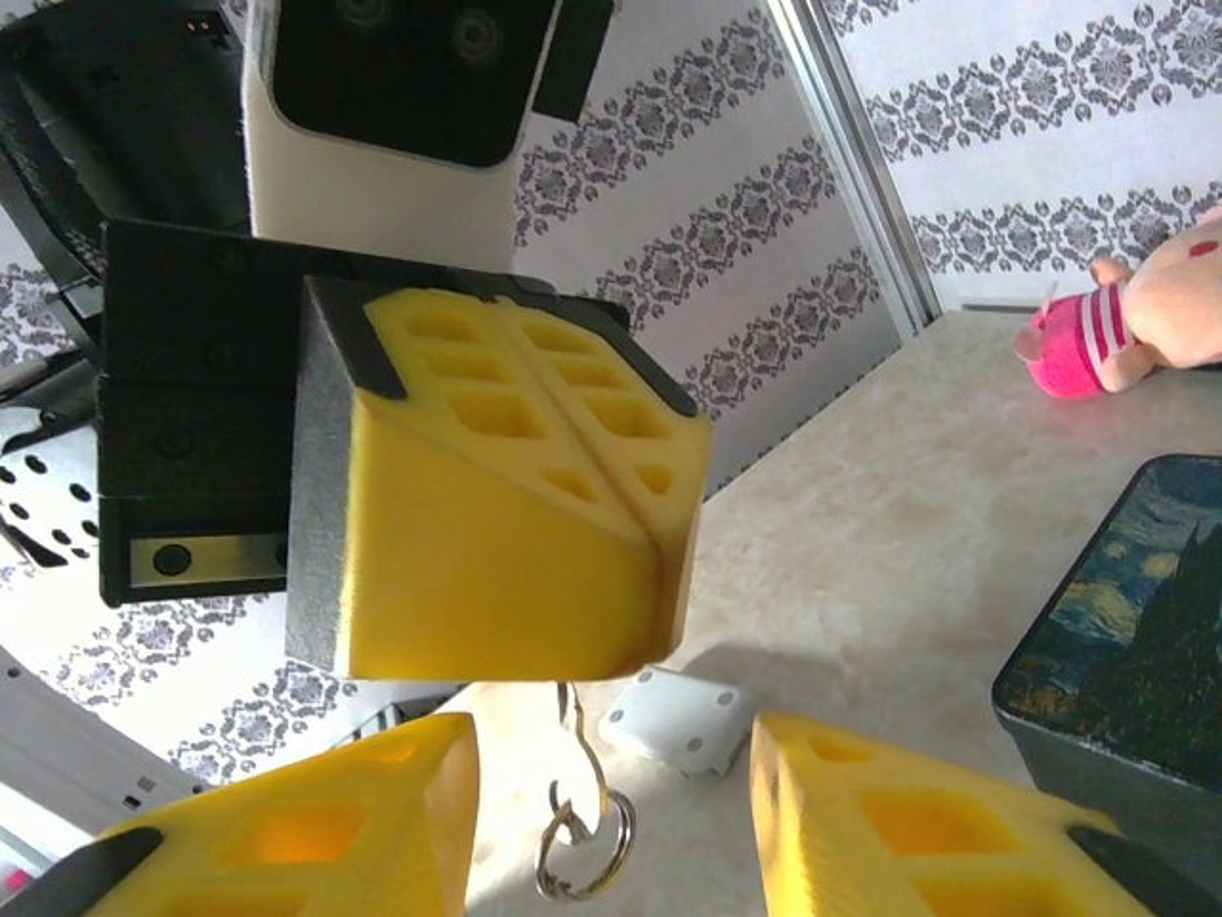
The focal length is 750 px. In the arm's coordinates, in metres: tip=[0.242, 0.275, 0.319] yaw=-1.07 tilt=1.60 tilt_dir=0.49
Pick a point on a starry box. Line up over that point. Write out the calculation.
Starry box: pixel (1127, 612)
Spot straight below the gripper: (616, 750)
Offset right in the picture ≈ 0.135 m
Offset up in the picture ≈ 0.199 m
Picture right, in the arm's axes = (cos(yaw), sin(yaw)) = (cos(-1.07), sin(-1.07)) = (0.480, -0.877)
Picture up, in the arm's axes = (-sin(yaw), cos(yaw)) = (0.877, 0.480)
Move = offset right * picture right + offset up * picture up = 0.135 * (0.480, -0.877) + 0.199 * (0.877, 0.480) = (0.239, -0.023) m
Target = tip + move = (0.242, 0.275) + (0.239, -0.023) = (0.481, 0.252) m
Distance to move = sqrt(0.239^2 + (-0.023)^2) = 0.240 m
Already lined up (within 0.02 m)? 0.240 >= 0.02, so no
